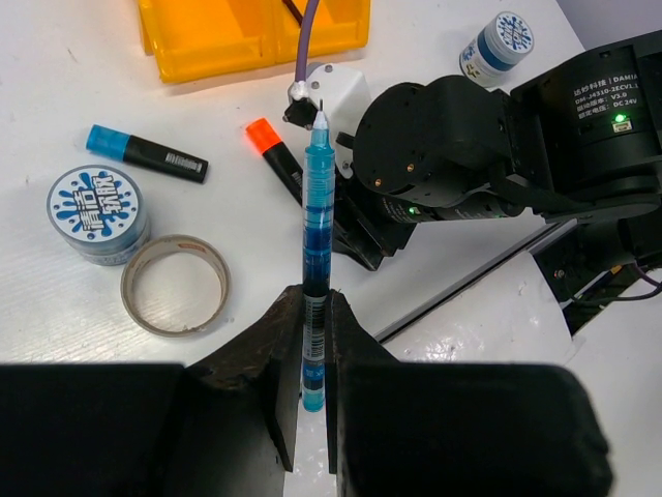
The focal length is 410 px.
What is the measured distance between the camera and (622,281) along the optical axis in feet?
1.855

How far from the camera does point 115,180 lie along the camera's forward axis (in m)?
0.306

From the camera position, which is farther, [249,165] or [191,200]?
[249,165]

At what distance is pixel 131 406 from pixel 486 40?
0.595 meters

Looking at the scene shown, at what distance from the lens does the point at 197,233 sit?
0.386 metres

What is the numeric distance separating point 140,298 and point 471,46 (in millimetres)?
509

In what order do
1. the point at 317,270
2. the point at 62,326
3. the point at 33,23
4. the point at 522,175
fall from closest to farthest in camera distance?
1. the point at 317,270
2. the point at 522,175
3. the point at 62,326
4. the point at 33,23

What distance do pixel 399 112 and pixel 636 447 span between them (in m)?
0.561

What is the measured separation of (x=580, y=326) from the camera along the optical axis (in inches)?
20.73

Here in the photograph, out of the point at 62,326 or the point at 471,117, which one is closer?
the point at 471,117

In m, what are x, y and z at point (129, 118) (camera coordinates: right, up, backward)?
(-0.195, 0.129, -0.390)

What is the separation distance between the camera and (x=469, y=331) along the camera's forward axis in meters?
0.457

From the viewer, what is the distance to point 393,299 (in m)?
0.440

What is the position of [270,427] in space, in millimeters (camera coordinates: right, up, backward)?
(-10, -29, -68)

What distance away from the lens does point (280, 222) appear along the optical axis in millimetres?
418

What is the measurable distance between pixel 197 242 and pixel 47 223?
132mm

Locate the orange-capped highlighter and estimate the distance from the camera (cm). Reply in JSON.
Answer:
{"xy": [271, 153], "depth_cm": 41.7}

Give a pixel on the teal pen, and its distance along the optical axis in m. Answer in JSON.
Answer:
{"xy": [314, 228], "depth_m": 0.128}

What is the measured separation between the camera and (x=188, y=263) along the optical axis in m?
0.377
